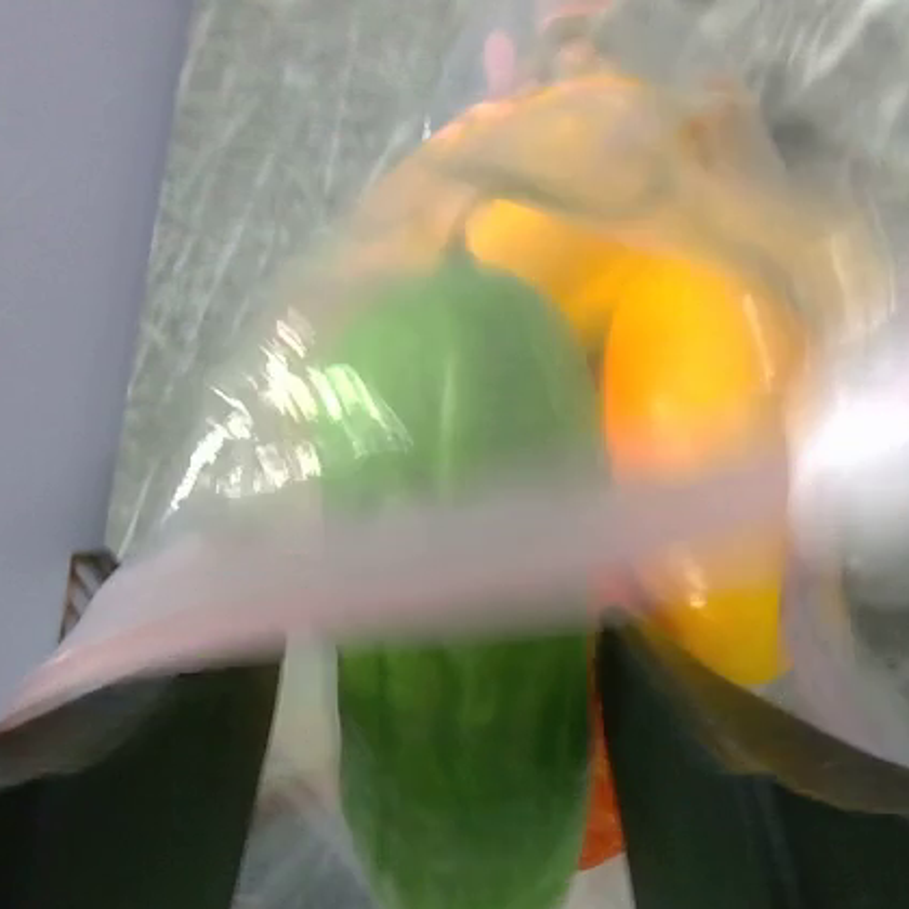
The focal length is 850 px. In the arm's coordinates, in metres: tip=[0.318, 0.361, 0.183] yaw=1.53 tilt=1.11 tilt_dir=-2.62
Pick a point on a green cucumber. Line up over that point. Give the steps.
Green cucumber: pixel (459, 717)
Spot straight below the gripper: (841, 571)
Gap right in the image ≈ 0.016 m (measured parallel to the ground, though from here the point appears left of the landing spot)
Gap up in the image ≈ -0.012 m
Image right, in the arm's axes = (cos(yaw), sin(yaw)) = (cos(1.53), sin(1.53)) = (0.041, 0.999)
Image up, in the arm's axes = (-sin(yaw), cos(yaw)) = (-0.999, 0.041)
Move = gap right × image right + gap up × image up = 0.016 × (0.041, 0.999) + (-0.012) × (-0.999, 0.041) = (0.013, 0.015) m
Goal = tip + move = (0.318, 0.361) + (0.013, 0.015) = (0.331, 0.376) m
Length of the move = √(0.013² + 0.015²) = 0.01985 m
Lined up to begin with (within 0.02 m)? 0.01985 < 0.02, so yes
